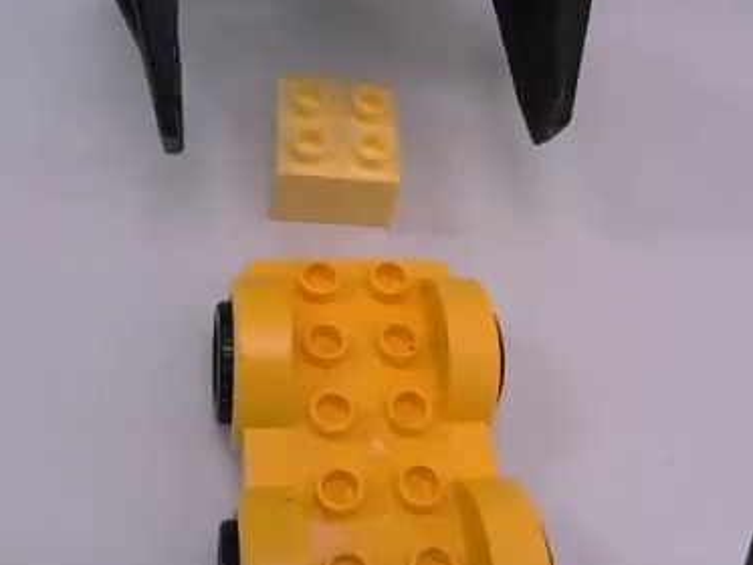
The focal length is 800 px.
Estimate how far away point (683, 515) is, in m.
0.187
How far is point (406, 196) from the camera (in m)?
0.227
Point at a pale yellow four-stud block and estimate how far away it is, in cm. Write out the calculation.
Location: (334, 160)
Edge pixels: (333, 223), (342, 80)
Size in the image = sqrt((342 - 333)^2 + (223 - 80)^2) = 143 px
Physical size: about 4.0 cm
Distance = focal length * physical size / size in the image = 800 * 4.0 / 143 = 22.4 cm
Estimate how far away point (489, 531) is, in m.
0.144
